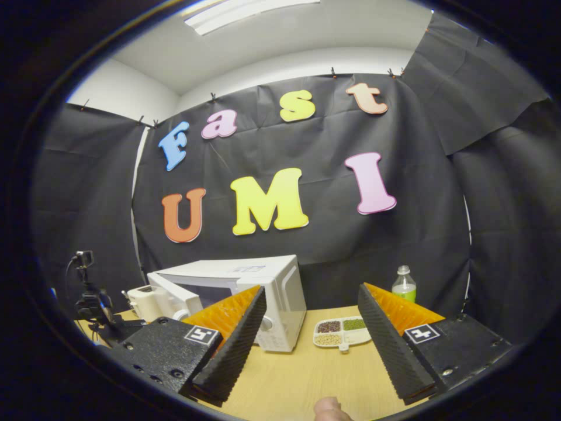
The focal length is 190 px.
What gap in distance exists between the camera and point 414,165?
2.185ft

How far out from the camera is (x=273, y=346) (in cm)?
34.2

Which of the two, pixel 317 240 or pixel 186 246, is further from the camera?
pixel 186 246

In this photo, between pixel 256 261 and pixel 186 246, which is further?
pixel 186 246

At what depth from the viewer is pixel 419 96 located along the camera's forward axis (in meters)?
0.634

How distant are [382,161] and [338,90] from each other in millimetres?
607

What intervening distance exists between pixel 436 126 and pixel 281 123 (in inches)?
32.61

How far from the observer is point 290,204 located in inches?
33.49

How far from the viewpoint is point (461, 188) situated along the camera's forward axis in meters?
0.522

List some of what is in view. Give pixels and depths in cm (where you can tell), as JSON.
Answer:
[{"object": "white microwave", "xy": [274, 292], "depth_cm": 36.4}, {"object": "wooden table", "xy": [303, 374]}, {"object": "green bottle", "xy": [404, 285], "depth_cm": 34.6}, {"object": "little ajar", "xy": [177, 292]}]

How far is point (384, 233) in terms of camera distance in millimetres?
692

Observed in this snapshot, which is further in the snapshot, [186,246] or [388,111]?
[186,246]

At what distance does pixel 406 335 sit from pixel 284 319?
391 millimetres

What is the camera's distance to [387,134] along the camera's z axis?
722 millimetres

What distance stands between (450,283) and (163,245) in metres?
1.579

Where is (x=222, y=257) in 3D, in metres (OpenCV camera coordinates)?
(-0.303, 0.271, 0.908)

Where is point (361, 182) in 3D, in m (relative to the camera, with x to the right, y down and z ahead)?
(0.349, -0.140, 0.750)

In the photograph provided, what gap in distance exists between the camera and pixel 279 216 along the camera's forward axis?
2.810ft
